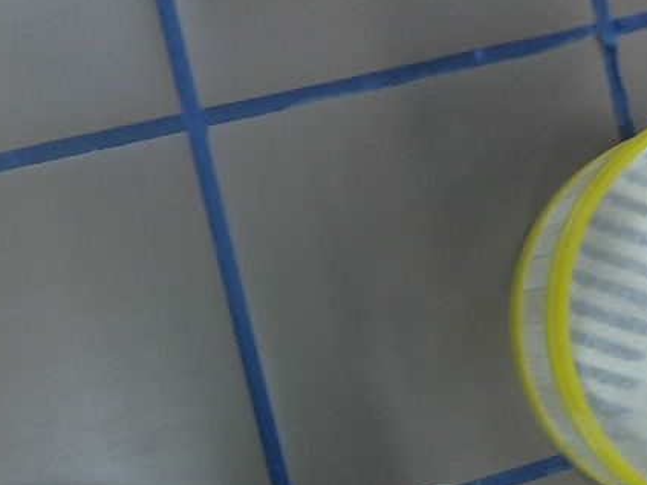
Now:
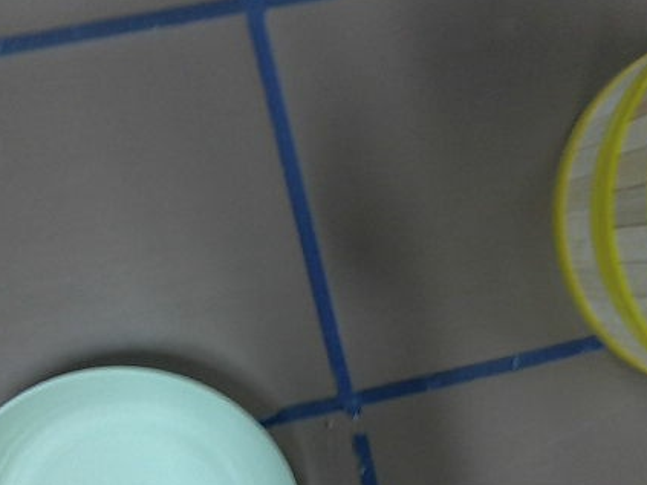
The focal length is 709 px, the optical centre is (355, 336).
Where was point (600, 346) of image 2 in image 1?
[568, 465]
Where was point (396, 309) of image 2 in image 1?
[347, 438]
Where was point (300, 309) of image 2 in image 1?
[242, 444]
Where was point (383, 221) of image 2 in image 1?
[328, 345]
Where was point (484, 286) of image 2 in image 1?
[440, 409]
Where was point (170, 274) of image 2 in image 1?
[99, 413]
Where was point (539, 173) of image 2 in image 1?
[490, 288]
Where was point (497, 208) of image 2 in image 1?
[449, 326]
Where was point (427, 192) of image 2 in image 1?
[373, 312]
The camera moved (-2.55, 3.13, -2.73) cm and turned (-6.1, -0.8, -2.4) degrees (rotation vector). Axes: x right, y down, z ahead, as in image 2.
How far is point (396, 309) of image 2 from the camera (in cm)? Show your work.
In image 1: (347, 438)
Lens distortion: small
With the camera's turn undone = (347, 438) rotated by (6.1, 0.8, 2.4) degrees = (354, 362)
Disparity in y = 362 − 309 = 53 px
Pixels from centre = 362 − 336 = 26 px
Depth = (focal length × move down − pixels from centre × move ahead) ÷ disparity = (709 × 3.13 − 26 × (-2.73)) ÷ 53 = (2219.17 − (-70.98)) ÷ 53 = 2290.15 ÷ 53 = 43.2 cm
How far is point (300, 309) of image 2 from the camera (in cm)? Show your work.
In image 1: (242, 444)
Lens distortion: small
With the camera's turn undone = (242, 444) rotated by (6.1, 0.8, 2.4) degrees = (250, 363)
Disparity in y = 363 − 309 = 54 px
Pixels from centre = 363 − 336 = 27 px
Depth = (focal length × move down − pixels from centre × move ahead) ÷ disparity = (709 × 3.13 − 27 × (-2.73)) ÷ 54 = (2219.17 − (-73.71)) ÷ 54 = 2292.88 ÷ 54 = 42.5 cm
